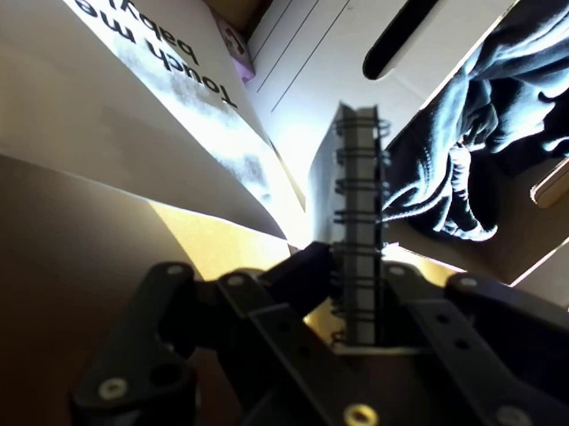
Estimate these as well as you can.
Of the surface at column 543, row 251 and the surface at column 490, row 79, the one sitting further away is the surface at column 543, row 251.
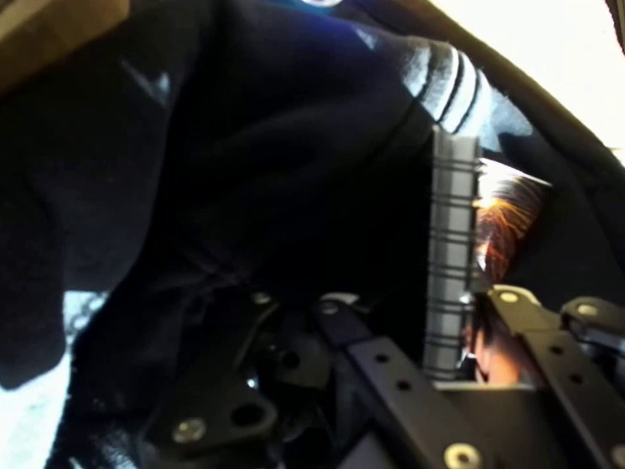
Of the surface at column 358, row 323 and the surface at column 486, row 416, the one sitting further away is the surface at column 358, row 323.
